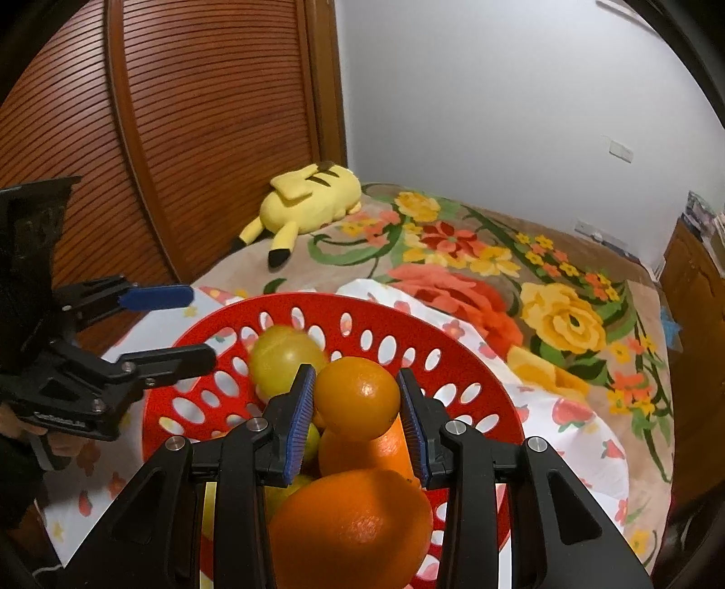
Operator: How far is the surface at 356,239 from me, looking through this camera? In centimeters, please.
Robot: 92.5 centimeters
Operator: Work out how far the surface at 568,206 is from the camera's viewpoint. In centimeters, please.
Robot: 135.0 centimeters
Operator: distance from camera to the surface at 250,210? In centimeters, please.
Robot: 88.8 centimeters
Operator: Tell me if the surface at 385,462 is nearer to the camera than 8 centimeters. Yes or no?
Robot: No
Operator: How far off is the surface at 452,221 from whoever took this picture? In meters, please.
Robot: 1.017 meters
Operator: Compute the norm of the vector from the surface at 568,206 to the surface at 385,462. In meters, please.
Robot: 1.958 meters
